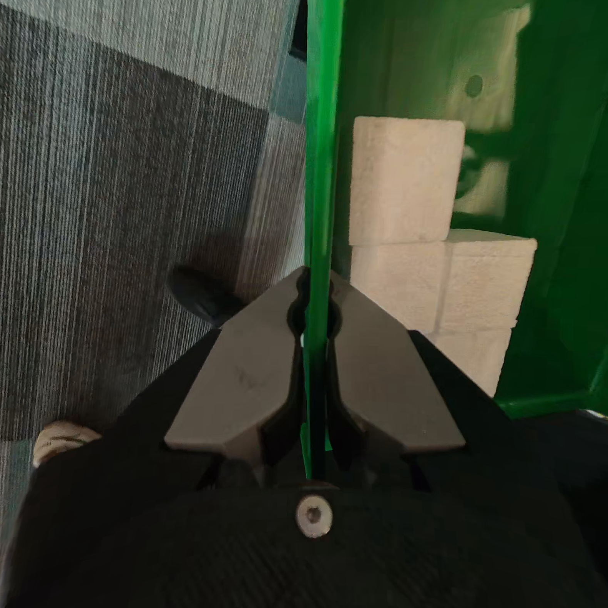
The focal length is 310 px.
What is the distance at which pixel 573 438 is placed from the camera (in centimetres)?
24.2

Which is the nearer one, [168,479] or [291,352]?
[168,479]

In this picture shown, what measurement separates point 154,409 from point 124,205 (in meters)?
0.81

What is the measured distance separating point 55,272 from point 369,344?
86.7 centimetres

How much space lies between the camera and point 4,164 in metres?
0.66

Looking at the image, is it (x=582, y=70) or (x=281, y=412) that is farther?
(x=582, y=70)

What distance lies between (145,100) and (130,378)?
0.67 metres

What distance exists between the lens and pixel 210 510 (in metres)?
0.05

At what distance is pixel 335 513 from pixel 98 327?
89.1 centimetres

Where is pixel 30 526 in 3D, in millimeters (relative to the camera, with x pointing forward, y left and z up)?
(524, 440, -361)

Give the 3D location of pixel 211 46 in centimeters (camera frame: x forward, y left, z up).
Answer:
(72.3, 21.2, 59.5)

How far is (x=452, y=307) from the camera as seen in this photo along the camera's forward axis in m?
0.16

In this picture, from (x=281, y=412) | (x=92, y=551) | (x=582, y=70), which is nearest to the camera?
(x=92, y=551)

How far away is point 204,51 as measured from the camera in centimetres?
71.9

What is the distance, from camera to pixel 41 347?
29.66 inches

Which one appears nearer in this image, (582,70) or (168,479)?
(168,479)

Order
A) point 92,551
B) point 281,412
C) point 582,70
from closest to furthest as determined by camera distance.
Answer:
point 92,551, point 281,412, point 582,70

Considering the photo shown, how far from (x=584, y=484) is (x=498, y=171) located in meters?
0.23

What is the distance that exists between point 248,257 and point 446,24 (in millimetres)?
750

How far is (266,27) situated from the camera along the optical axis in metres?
0.75

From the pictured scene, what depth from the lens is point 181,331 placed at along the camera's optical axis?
0.85m

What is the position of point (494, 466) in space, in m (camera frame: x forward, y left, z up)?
(0.059, -0.037, -0.032)

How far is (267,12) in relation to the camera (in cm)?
74.2
